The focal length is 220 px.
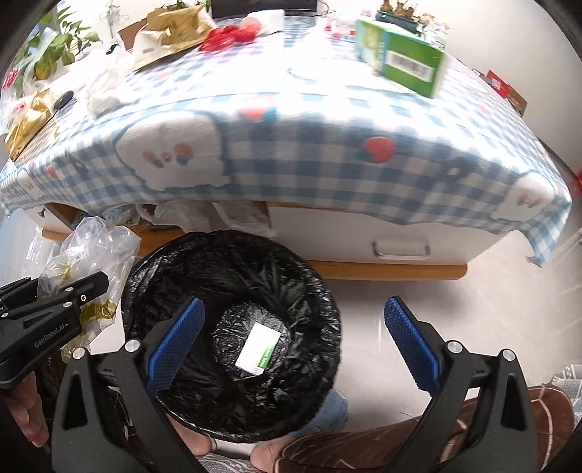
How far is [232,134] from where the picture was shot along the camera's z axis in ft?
0.418

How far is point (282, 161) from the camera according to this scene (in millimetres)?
145

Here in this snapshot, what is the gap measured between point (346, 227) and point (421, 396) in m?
0.504

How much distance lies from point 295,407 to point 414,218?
0.802 feet

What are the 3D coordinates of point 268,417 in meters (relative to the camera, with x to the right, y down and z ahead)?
(-0.035, 0.223, 0.210)

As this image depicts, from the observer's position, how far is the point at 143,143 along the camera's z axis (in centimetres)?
12.8

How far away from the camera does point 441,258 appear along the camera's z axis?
1.181ft

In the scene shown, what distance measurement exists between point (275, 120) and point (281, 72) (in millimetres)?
67

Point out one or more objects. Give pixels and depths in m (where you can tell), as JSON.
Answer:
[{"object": "bin", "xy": [232, 291], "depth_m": 0.426}, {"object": "brown paper bag", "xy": [170, 26]}, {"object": "blue checked cloth", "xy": [309, 153], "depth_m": 0.138}, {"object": "green box", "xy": [407, 61], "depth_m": 0.121}]

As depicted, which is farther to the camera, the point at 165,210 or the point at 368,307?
the point at 368,307

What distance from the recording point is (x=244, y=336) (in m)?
0.458

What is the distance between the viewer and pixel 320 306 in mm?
265

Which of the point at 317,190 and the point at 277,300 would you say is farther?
the point at 277,300

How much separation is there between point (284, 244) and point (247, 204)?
8.2 centimetres

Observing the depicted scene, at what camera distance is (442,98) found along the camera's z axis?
0.151m

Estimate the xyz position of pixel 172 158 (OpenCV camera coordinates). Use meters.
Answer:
(-0.094, -0.059, 0.143)

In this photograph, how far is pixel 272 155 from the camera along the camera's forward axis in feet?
0.463

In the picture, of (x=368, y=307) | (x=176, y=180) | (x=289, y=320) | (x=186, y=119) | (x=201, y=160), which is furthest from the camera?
(x=368, y=307)
